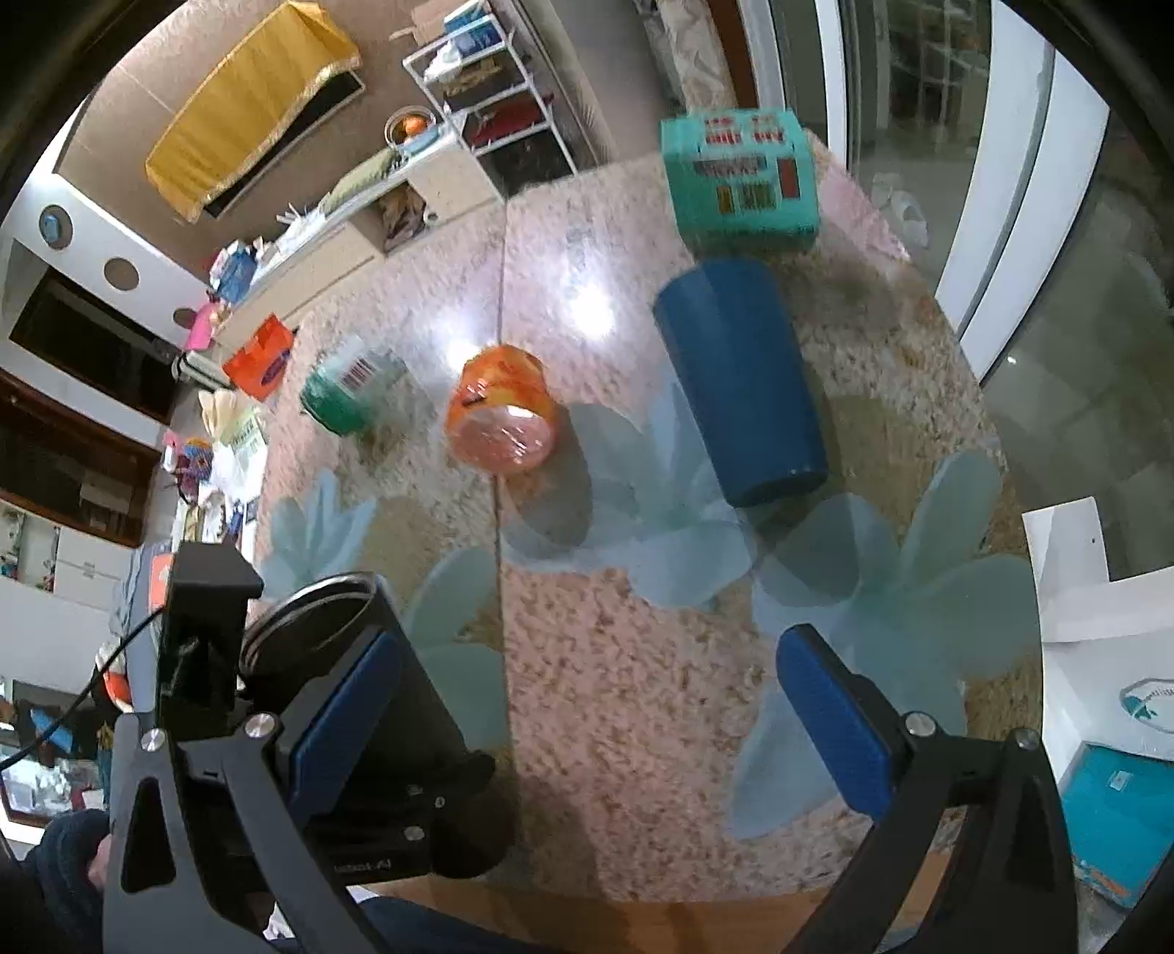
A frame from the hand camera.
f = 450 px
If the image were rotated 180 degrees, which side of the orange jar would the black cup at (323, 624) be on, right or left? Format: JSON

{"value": "right"}

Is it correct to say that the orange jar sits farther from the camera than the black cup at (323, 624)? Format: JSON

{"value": "yes"}

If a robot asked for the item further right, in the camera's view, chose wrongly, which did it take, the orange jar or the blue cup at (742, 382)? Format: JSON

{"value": "the orange jar"}

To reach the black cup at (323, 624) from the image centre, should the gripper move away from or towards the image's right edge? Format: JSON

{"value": "away from"}

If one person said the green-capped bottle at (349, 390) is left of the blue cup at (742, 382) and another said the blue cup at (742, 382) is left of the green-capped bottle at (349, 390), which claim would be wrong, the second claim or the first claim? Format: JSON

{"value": "the second claim"}

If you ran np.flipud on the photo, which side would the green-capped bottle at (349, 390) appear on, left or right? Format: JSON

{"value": "left"}

